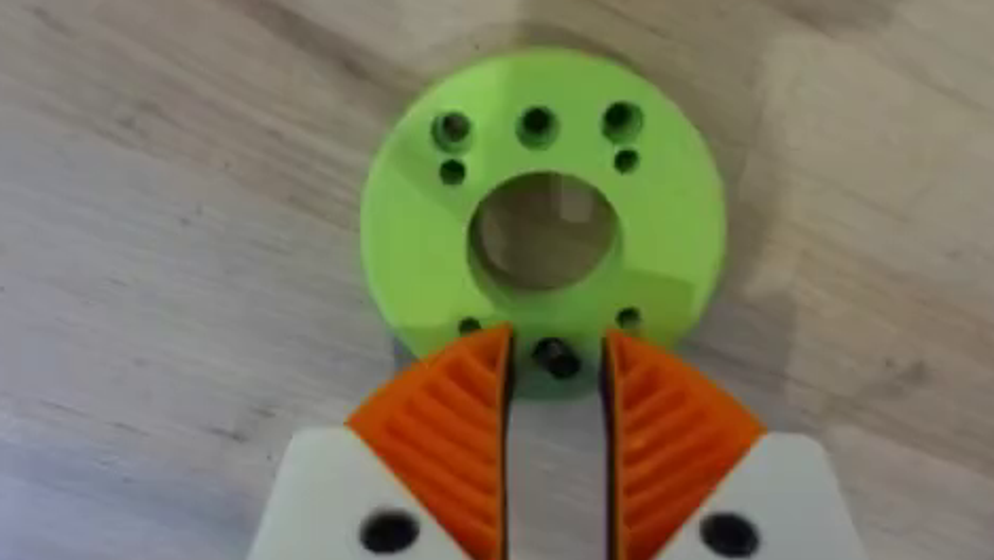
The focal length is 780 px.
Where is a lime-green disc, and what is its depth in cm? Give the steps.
Pixel: (545, 111)
Endpoints: (375, 157), (715, 282)
Size in the image = √((715 - 375)² + (282 - 157)²) = 362 px
Actual size ≈ 9.1 cm
Distance = focal length × actual size / size in the image = 780 × 9.1 / 362 = 19.6 cm
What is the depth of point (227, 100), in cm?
19.1
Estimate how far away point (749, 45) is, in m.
0.191
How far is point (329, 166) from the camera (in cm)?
19.9
